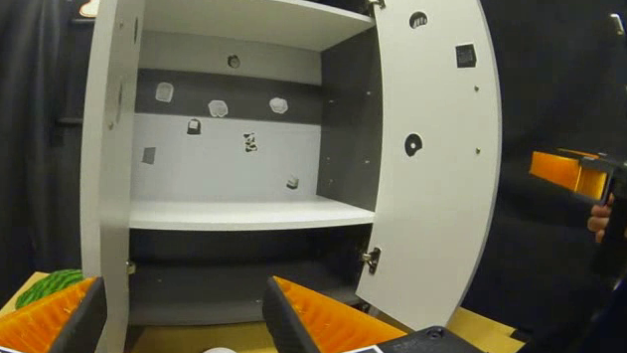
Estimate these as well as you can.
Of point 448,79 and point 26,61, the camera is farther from point 26,61.
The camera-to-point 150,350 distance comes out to 18.2 in.
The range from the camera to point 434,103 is 18.7 in.
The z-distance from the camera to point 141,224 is 16.1 in.
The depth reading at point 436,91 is 18.5 in.
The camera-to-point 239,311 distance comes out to 19.9 in.
